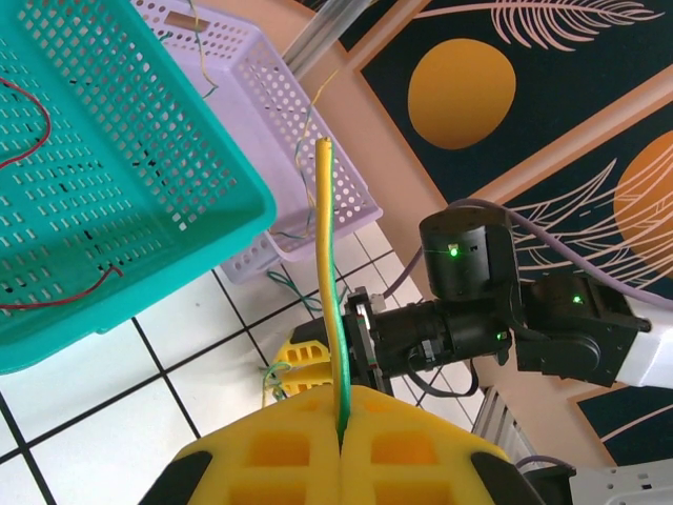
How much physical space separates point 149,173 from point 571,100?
600 mm

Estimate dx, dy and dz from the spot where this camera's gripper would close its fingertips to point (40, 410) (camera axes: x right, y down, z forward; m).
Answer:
(-0.189, 0.065, 0.169)

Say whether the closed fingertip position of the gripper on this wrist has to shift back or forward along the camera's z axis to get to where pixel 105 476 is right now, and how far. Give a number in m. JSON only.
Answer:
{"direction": "forward", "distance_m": 0.176}

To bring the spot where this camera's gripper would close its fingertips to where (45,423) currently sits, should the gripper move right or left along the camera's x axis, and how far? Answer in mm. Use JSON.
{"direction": "left", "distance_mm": 185}

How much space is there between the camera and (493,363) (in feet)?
2.491

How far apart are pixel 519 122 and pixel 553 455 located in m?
0.584

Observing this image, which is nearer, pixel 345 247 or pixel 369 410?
pixel 369 410

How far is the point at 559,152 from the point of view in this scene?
0.644m

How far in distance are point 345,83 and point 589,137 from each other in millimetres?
428

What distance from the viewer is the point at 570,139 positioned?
0.633 m

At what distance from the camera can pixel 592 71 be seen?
1.970ft

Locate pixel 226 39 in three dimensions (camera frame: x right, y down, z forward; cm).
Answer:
(-15.1, -30.2, 57.9)

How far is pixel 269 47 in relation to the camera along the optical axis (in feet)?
1.977

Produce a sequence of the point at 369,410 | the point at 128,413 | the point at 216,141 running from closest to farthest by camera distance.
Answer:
the point at 369,410 → the point at 128,413 → the point at 216,141

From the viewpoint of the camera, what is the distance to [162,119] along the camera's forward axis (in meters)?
0.375

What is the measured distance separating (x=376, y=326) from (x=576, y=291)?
155 mm

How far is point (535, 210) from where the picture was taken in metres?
0.678

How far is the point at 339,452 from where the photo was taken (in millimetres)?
64

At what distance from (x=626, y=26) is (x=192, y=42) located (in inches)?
23.28

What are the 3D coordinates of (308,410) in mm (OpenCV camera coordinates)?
(-5, 30, 79)

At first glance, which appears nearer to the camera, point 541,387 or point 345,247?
point 345,247

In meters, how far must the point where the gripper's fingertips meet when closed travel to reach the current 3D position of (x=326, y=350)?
0.244

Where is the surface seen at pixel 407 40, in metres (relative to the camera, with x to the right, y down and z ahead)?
(0.127, -0.374, 0.722)

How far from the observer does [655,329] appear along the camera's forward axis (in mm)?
281

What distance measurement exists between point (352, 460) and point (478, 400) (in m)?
0.718

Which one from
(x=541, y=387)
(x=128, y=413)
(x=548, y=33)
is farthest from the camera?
(x=541, y=387)

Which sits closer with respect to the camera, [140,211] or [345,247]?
[140,211]
